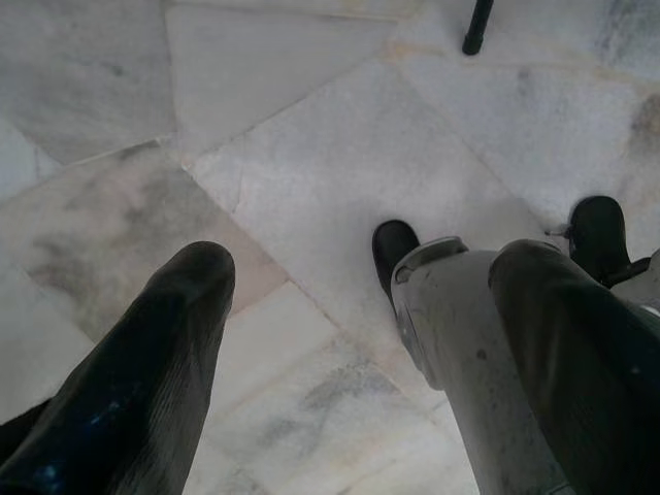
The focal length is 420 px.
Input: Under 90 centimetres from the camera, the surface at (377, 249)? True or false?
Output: True
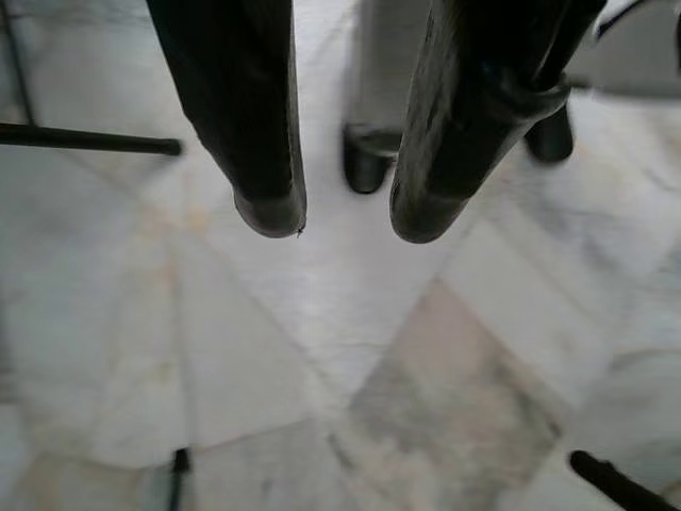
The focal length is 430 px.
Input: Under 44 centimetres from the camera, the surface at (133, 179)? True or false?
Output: False
